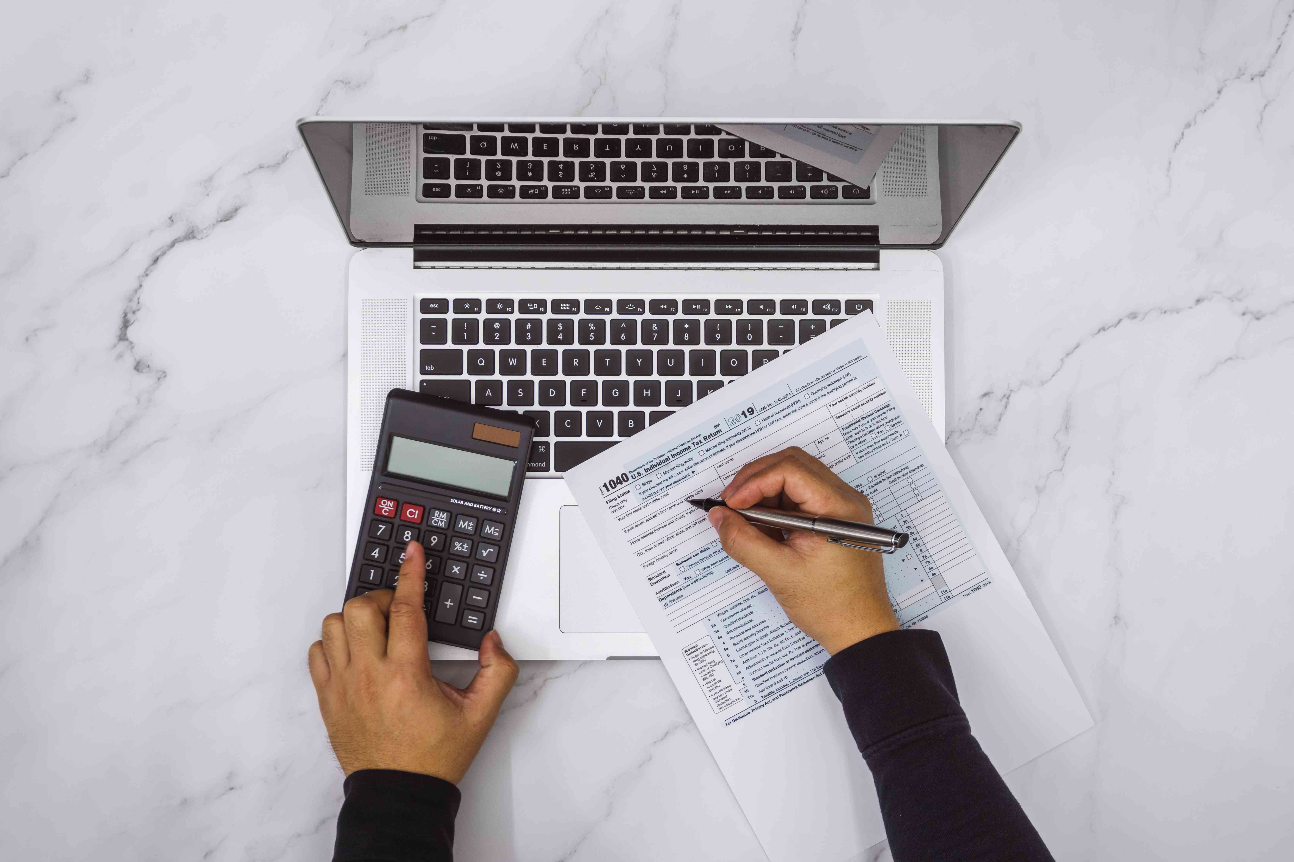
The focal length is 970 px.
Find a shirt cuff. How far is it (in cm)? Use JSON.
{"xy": [893, 684], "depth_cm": 51.8}
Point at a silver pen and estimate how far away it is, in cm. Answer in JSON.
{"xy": [818, 525], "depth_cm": 52.1}
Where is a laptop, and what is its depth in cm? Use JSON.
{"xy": [624, 294], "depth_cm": 58.3}
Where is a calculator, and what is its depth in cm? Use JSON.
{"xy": [444, 508], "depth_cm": 56.4}
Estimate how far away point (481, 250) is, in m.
0.583
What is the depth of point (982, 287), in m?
0.616
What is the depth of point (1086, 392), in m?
0.615
